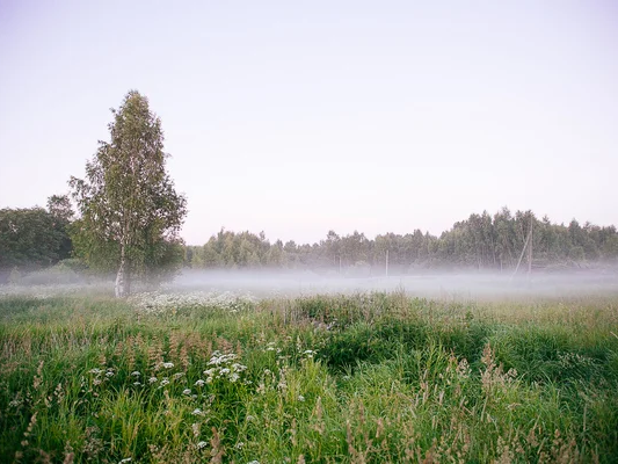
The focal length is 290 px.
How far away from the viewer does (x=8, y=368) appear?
159 inches

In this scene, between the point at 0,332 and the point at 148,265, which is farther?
the point at 148,265

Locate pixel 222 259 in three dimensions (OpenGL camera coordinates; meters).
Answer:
(-19.14, -6.12, -65.21)

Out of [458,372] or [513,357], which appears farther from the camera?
[513,357]

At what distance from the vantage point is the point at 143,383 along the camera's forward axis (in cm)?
467

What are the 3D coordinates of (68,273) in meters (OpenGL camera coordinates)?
(-28.38, -4.93, -35.45)

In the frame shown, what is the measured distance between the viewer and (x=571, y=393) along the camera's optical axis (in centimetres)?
428

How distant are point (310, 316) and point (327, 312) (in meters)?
0.60

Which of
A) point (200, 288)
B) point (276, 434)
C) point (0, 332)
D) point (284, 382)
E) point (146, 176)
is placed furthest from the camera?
point (200, 288)

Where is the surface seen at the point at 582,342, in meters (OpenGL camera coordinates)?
(5.51, -2.24, -5.75)

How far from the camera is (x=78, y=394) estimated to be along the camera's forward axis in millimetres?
4158

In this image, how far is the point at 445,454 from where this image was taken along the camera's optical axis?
6.91ft

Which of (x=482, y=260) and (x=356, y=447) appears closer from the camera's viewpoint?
(x=356, y=447)

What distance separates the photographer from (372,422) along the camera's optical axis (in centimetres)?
298

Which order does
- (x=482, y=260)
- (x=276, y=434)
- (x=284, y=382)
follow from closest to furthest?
(x=276, y=434)
(x=284, y=382)
(x=482, y=260)

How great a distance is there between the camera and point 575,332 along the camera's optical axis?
647 cm

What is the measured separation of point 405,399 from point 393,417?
506 millimetres

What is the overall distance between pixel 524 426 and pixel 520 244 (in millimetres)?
70770

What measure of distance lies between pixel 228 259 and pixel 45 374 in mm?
63037

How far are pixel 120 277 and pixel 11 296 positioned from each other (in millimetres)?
6239

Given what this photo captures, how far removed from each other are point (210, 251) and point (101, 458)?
64.9 m

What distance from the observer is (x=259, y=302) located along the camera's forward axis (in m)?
12.1

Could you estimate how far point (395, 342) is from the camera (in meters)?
6.33
